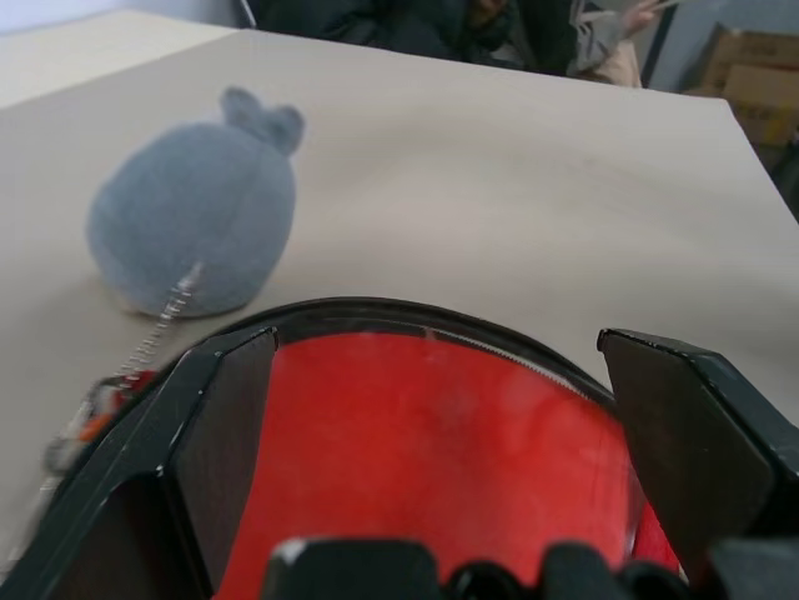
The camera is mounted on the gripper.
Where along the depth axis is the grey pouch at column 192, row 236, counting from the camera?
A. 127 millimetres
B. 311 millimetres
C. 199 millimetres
C
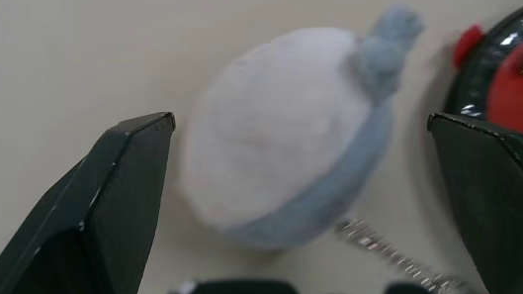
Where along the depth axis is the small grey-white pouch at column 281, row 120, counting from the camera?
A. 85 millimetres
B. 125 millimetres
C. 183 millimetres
B
